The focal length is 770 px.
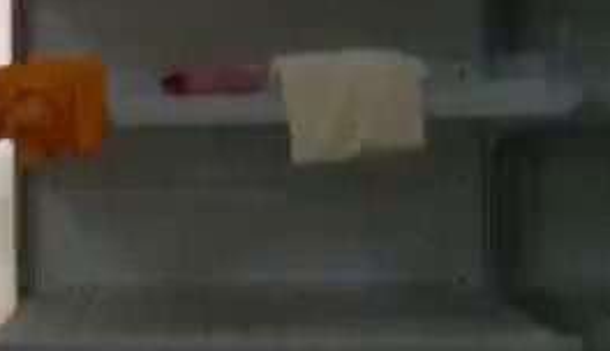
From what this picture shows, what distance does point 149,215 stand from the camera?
1.50 metres

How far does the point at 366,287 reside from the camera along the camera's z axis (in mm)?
1503

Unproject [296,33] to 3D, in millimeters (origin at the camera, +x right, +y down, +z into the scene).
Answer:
(-24, -274, 1550)

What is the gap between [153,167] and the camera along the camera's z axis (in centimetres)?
150.2

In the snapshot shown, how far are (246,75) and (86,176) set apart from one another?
16.79 inches

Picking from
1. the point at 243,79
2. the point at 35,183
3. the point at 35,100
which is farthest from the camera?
the point at 35,183

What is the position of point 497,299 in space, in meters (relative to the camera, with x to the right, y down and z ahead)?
(0.338, 0.226, 1.461)

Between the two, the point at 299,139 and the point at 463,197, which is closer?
the point at 299,139

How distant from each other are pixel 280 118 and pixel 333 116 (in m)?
0.08

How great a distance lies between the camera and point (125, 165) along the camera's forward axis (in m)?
1.50

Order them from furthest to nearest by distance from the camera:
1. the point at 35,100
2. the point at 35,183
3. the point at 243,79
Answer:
the point at 35,183 → the point at 243,79 → the point at 35,100

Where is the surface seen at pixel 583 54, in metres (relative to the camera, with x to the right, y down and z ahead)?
(0.416, -0.182, 1.306)

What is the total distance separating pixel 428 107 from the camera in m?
1.17

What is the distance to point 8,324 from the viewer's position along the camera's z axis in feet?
3.89

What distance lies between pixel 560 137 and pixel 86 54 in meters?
0.91

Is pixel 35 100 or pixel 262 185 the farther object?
pixel 262 185

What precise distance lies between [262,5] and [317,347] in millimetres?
720

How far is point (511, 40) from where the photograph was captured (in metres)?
1.56

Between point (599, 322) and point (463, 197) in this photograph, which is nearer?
point (599, 322)

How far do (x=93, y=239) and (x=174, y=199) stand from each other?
0.602 feet

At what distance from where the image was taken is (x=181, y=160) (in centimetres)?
150.6

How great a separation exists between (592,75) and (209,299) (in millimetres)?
711

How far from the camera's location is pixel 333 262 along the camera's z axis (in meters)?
1.54
